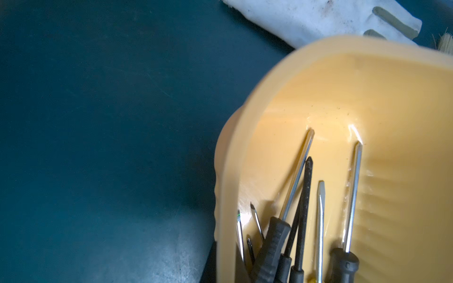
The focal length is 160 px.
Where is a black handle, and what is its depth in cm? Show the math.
Location: (266, 261)
Endpoints: (261, 249), (279, 255)
Apparent size = √((279 - 261)² + (255 - 249)²) = 19 px
Actual size ≈ 1.4 cm
Distance from the camera = focal length × actual size / apparent size = 160 × 1.4 / 19 = 11.8 cm
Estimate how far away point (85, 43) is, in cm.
12.3
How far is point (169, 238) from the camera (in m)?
0.134
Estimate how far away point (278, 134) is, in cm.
13.2
